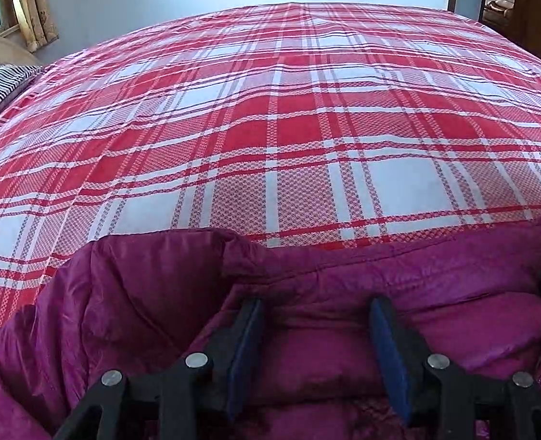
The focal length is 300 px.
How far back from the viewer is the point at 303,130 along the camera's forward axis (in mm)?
189

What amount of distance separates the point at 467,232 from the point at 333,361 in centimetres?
8.8

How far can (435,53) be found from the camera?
0.316m

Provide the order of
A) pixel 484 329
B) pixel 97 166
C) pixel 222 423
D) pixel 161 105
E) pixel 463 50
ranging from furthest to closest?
pixel 463 50
pixel 161 105
pixel 97 166
pixel 484 329
pixel 222 423

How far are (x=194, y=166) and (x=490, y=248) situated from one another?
0.172 m

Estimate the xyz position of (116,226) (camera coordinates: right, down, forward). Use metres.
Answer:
(-0.092, 0.003, 0.159)

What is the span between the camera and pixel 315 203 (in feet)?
0.473

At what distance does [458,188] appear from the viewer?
139 mm

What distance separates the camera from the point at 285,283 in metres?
0.116

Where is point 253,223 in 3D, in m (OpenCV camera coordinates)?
(-0.008, 0.002, 0.142)

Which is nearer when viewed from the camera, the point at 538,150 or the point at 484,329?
the point at 484,329

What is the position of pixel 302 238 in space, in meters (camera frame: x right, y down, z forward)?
(0.014, 0.008, 0.131)

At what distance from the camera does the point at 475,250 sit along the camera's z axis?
0.111 m

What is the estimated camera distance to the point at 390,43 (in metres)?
0.343

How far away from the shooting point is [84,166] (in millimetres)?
213

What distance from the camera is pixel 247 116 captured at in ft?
0.695

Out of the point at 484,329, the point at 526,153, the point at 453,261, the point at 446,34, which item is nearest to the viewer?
the point at 484,329

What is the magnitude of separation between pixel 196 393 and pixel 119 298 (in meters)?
0.063

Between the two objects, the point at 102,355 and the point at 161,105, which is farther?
the point at 161,105

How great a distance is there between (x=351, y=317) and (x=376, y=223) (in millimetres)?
48

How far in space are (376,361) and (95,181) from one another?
0.695ft

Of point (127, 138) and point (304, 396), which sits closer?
point (304, 396)

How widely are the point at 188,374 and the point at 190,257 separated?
5.8 cm
